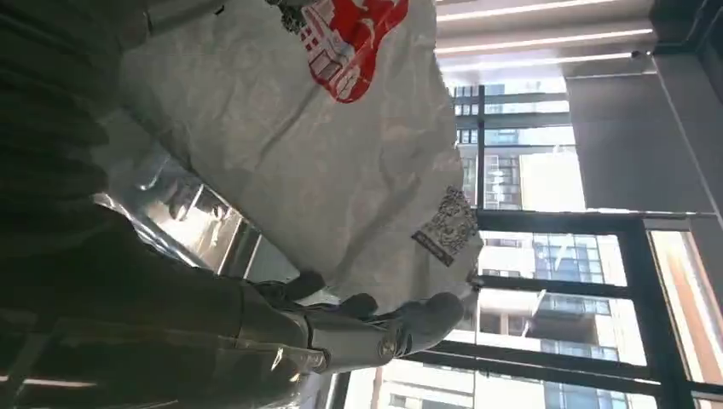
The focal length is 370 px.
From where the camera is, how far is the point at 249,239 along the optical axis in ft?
1.224

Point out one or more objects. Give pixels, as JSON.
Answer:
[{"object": "bag", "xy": [299, 145]}]
